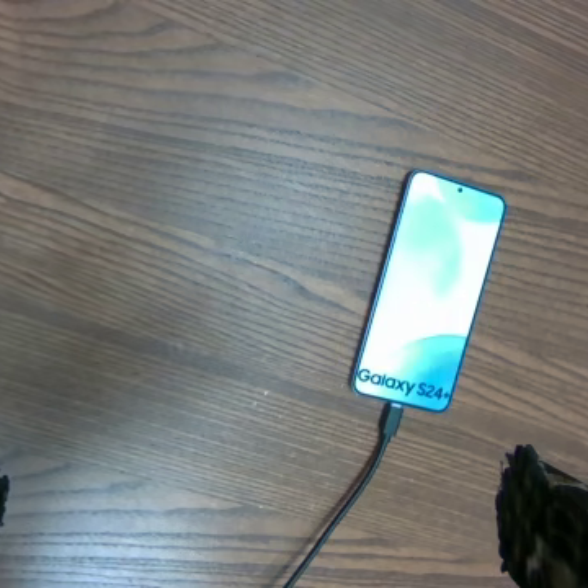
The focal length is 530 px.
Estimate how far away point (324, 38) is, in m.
0.344
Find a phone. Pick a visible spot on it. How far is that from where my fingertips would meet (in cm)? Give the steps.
Where the fingertips would meet: at (252, 482), depth ≈ 9.5 cm
Phone: at (449, 214), depth ≈ 36.1 cm
Ahead = object depth - fingertip depth = 36.1 - 9.5 = 26.6 cm
Right of the fingertips ≈ 13.2 cm
Down from the fingertips ≈ -8.8 cm
Distance = sqrt(ahead^2 + right^2 + down^2) = sqrt(26.6^2 + 13.2^2 + (-8.8)^2) = 31.0 cm
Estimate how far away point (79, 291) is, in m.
0.330
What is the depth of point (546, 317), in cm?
39.2
